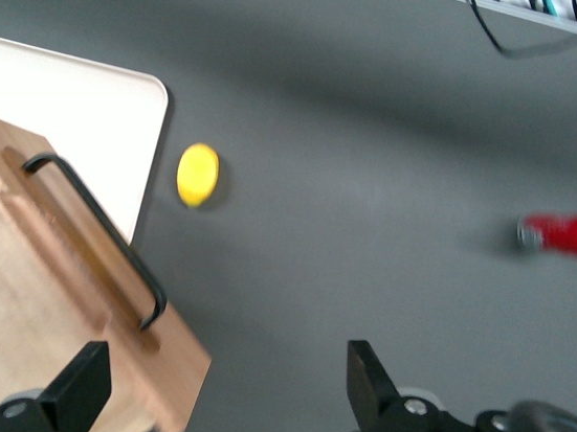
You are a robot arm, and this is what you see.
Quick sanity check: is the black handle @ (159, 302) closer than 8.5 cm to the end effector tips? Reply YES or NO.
NO
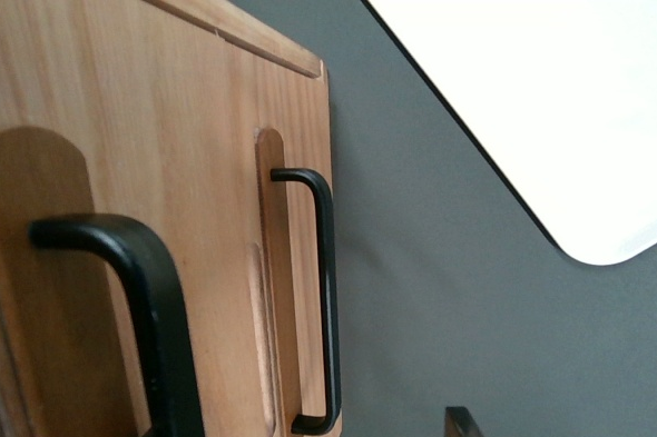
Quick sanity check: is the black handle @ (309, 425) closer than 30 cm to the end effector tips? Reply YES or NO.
YES
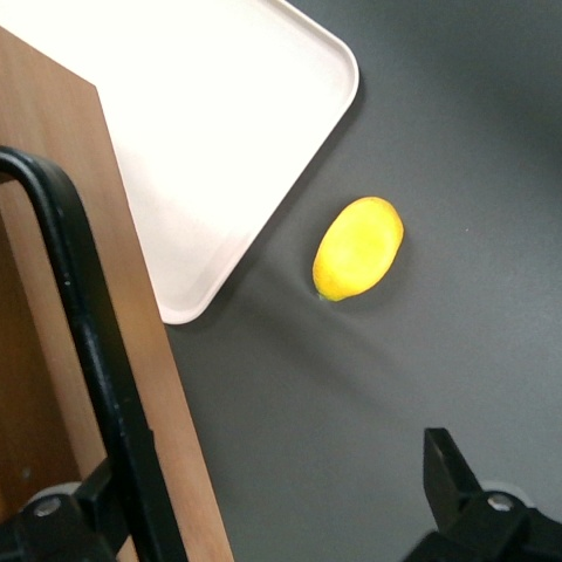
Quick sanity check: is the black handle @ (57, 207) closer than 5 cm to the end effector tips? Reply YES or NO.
NO
